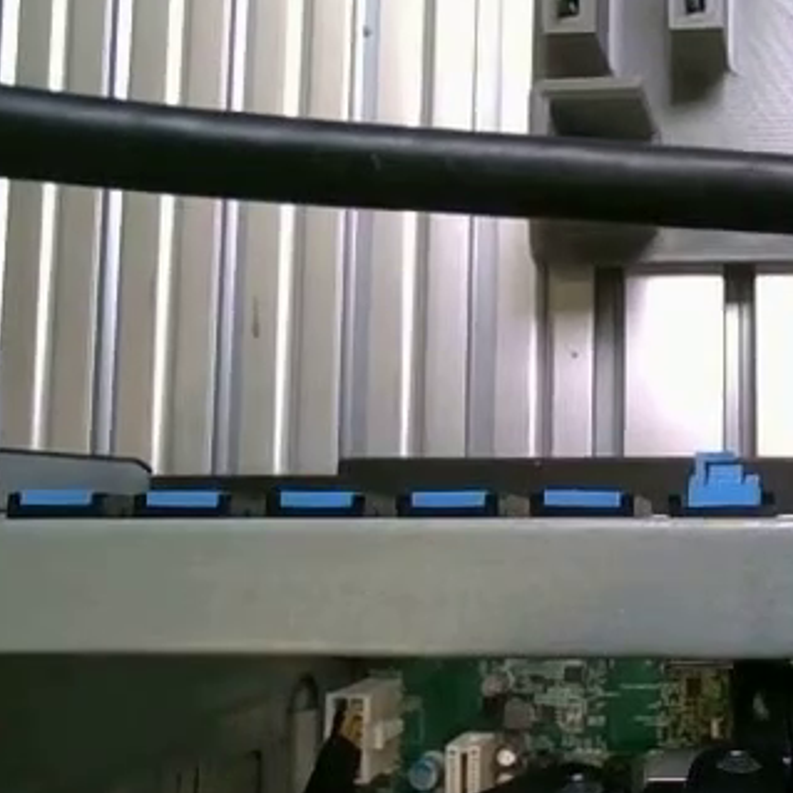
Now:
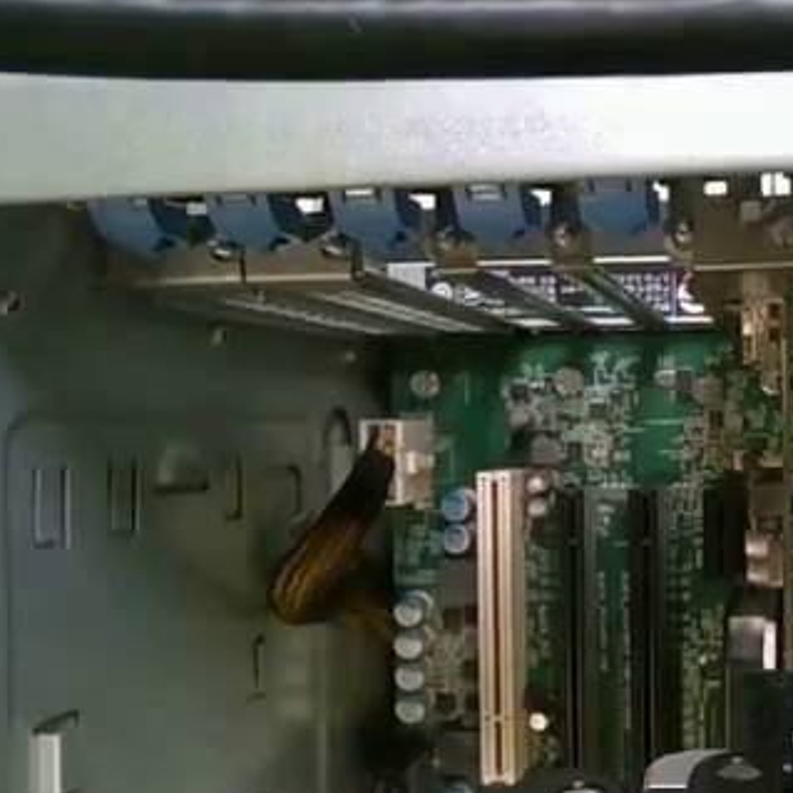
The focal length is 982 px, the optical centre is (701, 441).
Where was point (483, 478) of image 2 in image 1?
[452, 750]
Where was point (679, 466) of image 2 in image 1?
[655, 733]
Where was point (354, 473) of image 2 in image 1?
[318, 769]
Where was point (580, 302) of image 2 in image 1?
hidden
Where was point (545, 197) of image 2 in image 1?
hidden
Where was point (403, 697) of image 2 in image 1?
out of view
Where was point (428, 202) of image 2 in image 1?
hidden
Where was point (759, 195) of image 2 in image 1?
hidden
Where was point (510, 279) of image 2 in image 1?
hidden
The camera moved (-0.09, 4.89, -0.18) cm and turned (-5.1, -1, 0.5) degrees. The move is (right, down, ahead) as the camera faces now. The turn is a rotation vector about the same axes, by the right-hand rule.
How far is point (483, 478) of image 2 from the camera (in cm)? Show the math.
In image 1: (452, 750)
Lens distortion: small
Corrected for the turn = (452, 750) rotated by (5.1, 1, -0.5) degrees = (478, 657)
Parallax in y = 657 − 478 = 179 px
Pixels from centre = 657 − 441 = 216 px
Depth = (focal length × move down − pixels from centre × move ahead) / parallax = (982 × 4.89 − 216 × (-0.18)) / 179 = (4801.98 − (-38.88)) / 179 = 4840.86 / 179 = 27.0 cm
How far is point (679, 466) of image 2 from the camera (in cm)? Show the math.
In image 1: (655, 733)
Lens distortion: small
Corrected for the turn = (655, 733) rotated by (5.1, 1, -0.5) degrees = (675, 640)
Parallax in y = 640 − 466 = 174 px
Pixels from centre = 640 − 441 = 199 px
Depth = (focal length × move down − pixels from centre × move ahead) / parallax = (982 × 4.89 − 199 × (-0.18)) / 174 = (4801.98 − (-35.82)) / 174 = 4837.8 / 174 = 27.8 cm
